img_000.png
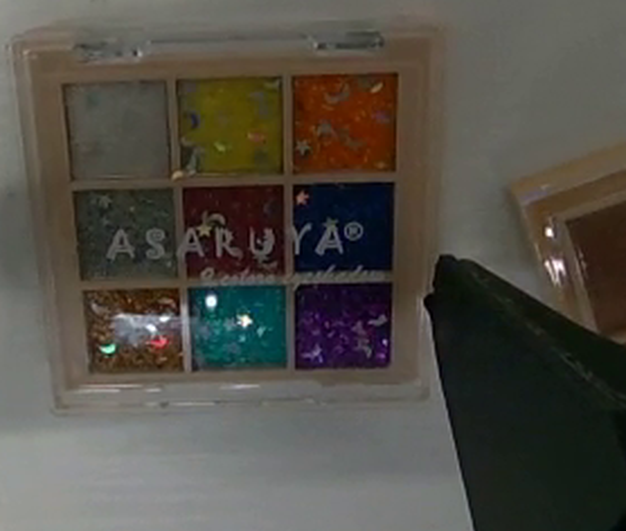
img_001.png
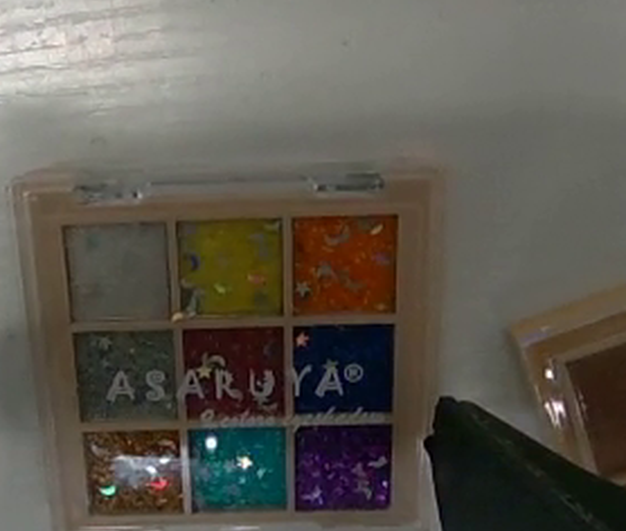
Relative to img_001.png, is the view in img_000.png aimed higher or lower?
Lower

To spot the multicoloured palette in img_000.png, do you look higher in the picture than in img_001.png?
Yes

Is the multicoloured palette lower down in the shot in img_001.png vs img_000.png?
Yes

